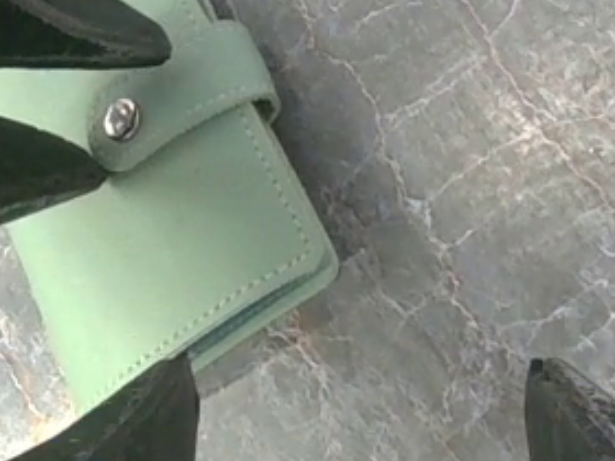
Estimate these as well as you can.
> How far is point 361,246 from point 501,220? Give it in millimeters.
Roughly 33 mm in a straight line.
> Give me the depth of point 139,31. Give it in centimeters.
I'd estimate 20.1 cm.
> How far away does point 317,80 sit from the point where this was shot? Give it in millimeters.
Somewhere near 222 mm.
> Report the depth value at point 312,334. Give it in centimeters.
Estimated at 21.4 cm.
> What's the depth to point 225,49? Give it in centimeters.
21.7 cm or so.
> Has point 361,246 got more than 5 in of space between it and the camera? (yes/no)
Yes.
